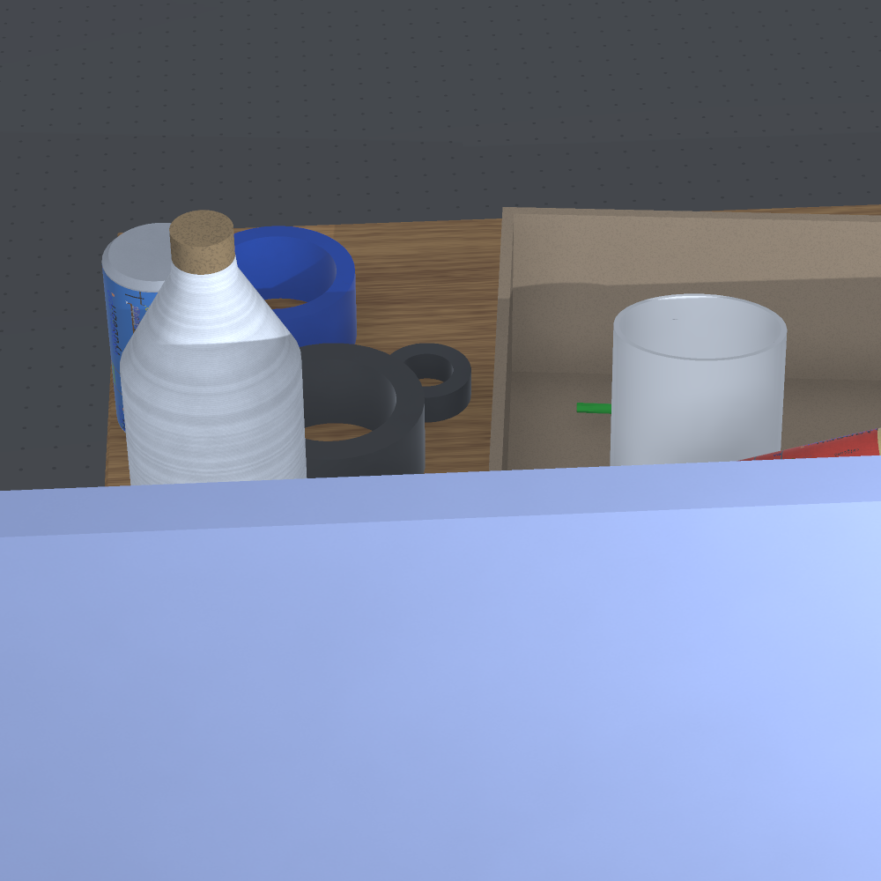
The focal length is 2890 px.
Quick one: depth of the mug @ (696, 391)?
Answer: around 1.50 m
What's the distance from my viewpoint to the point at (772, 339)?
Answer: around 1.55 m
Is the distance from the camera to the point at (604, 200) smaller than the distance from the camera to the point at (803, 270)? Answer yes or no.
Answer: no
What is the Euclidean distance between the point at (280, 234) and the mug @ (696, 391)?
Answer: around 0.39 m
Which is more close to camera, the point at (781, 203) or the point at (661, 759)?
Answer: the point at (661, 759)
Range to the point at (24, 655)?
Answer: around 0.83 m
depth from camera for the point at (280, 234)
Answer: around 1.80 m
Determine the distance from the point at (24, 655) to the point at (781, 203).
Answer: around 2.45 m
